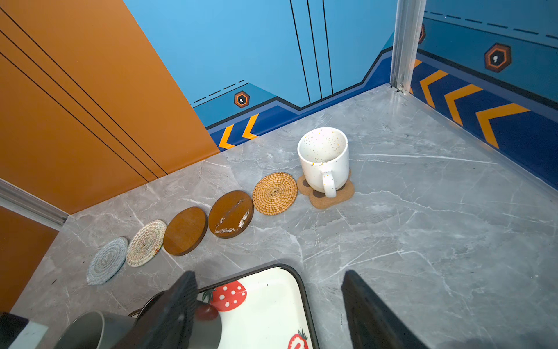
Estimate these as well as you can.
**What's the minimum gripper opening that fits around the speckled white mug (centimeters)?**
around 8.3 centimetres

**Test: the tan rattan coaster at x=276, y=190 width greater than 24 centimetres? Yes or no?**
no

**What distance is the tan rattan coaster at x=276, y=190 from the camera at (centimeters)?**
around 44.7 centimetres

